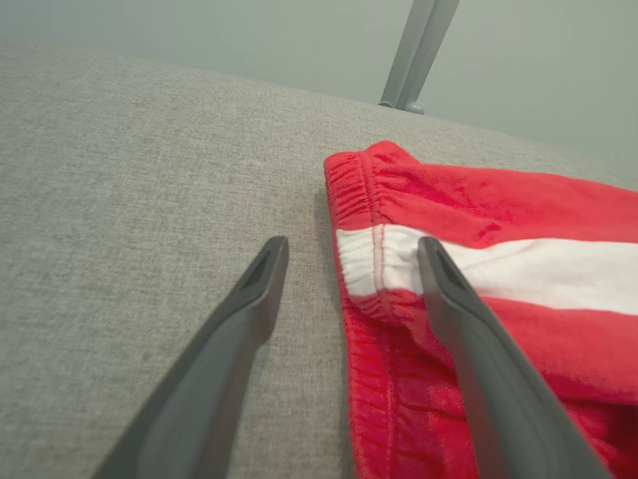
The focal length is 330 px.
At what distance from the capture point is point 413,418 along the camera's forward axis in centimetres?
9.2

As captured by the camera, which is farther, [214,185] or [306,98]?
[306,98]

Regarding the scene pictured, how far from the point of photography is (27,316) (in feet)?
0.313

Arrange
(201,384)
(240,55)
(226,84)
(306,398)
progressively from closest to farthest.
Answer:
(201,384) → (306,398) → (226,84) → (240,55)

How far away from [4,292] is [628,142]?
2.950ft

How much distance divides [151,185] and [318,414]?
10.9 centimetres

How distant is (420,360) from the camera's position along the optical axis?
103mm

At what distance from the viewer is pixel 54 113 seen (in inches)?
6.29

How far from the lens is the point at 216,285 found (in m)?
0.113

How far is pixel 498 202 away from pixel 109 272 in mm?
153

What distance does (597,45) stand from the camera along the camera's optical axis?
466mm

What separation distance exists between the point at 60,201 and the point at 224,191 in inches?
2.31

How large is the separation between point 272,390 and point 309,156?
11.9cm

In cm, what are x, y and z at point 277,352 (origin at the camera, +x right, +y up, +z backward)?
(-1.2, -3.5, -10.2)

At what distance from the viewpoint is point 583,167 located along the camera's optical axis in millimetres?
249

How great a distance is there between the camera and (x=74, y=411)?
0.273 feet

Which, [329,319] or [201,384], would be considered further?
[329,319]

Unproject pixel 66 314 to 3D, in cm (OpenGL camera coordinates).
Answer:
(-7.3, -2.2, -9.8)

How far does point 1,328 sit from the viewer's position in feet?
0.301

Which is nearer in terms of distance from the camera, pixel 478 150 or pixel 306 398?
pixel 306 398

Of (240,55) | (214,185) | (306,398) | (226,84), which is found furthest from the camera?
(240,55)

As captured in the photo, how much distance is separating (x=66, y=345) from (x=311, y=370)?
2.69 inches

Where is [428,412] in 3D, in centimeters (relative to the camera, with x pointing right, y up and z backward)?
(3.2, -5.0, -9.3)
